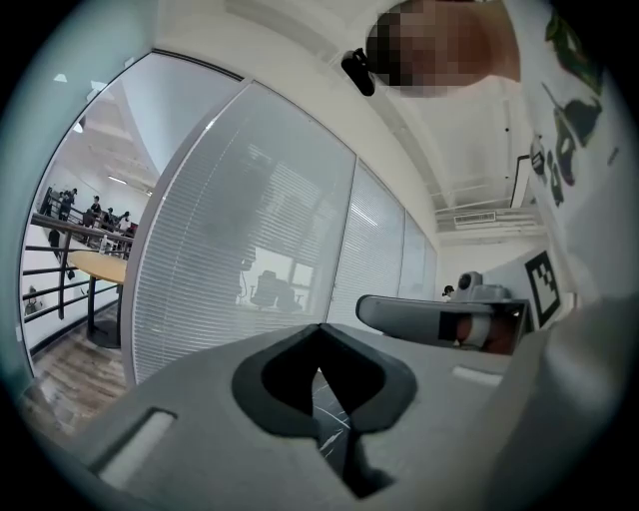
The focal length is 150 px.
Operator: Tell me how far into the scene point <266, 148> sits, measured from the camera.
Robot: 0.731 metres
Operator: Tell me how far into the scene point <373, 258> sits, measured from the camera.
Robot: 1.277 metres
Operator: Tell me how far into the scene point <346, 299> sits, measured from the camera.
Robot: 1.084 metres
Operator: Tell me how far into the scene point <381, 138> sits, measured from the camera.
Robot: 1.461 metres
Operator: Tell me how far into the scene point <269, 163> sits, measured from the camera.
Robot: 0.748 metres
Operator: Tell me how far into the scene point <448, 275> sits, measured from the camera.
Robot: 2.470 metres
